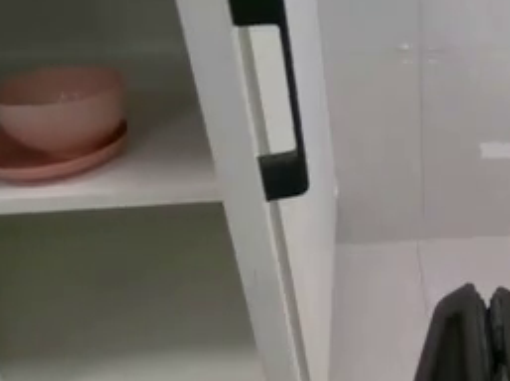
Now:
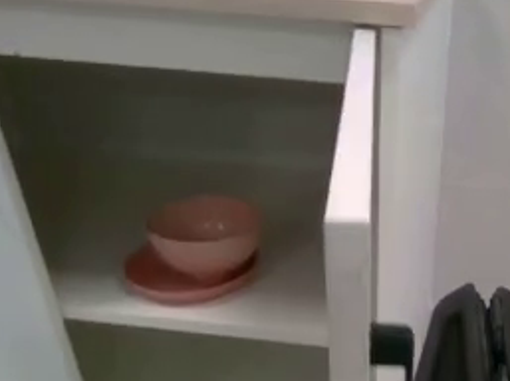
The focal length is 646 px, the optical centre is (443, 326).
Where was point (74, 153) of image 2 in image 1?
out of view
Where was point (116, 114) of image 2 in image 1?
out of view
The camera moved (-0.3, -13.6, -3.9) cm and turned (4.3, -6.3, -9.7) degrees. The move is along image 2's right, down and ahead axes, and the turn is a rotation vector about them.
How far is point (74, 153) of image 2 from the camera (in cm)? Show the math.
In image 1: out of view, so can't triangulate
Depth ≈ 106.2 cm
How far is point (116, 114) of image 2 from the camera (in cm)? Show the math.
In image 1: out of view, so can't triangulate
Depth ≈ 103.5 cm
